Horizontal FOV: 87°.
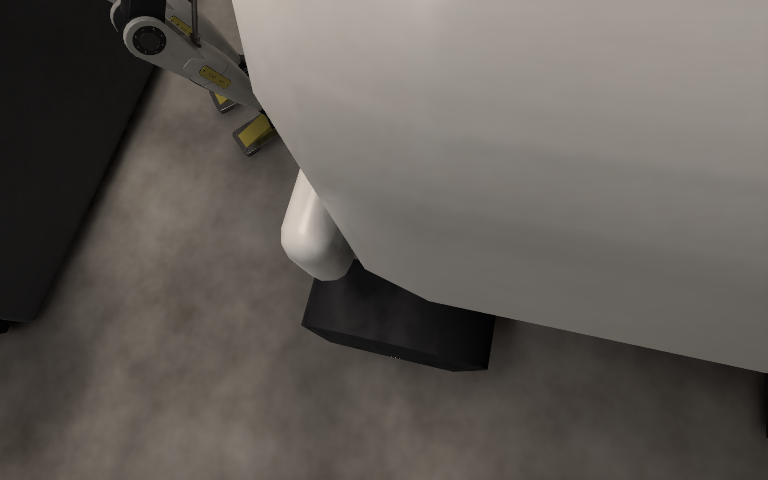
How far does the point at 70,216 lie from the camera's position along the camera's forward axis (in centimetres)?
127.8

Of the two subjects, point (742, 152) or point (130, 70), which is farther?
point (130, 70)

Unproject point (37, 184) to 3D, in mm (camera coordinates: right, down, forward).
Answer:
(-995, -159, 1160)

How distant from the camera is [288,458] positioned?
1052 millimetres

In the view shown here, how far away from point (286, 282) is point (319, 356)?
9.37 inches

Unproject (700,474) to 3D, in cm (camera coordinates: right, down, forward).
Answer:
(74.3, 55.1, 94.9)

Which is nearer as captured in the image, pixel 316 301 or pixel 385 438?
pixel 316 301

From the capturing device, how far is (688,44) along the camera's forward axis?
0.149 meters

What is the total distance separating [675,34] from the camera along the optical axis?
0.149 metres

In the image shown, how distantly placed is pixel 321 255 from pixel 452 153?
1.140ft

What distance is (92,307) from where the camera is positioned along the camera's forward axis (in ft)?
4.058

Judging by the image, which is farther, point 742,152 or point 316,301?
point 316,301

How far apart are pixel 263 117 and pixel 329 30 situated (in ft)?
4.033

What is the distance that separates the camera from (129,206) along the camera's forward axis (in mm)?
1331

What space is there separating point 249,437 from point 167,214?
0.735 meters

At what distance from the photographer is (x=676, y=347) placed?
0.425 metres

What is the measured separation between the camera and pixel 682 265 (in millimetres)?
222

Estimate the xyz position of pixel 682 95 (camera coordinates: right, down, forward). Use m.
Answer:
(0.116, -0.056, 0.157)

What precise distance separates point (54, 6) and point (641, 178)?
1519 mm

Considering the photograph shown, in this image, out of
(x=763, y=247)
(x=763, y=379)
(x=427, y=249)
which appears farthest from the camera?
(x=763, y=379)

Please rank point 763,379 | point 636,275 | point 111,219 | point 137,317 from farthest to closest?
point 111,219 → point 137,317 → point 763,379 → point 636,275

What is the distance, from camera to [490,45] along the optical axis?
16.4 centimetres

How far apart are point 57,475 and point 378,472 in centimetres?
88.0
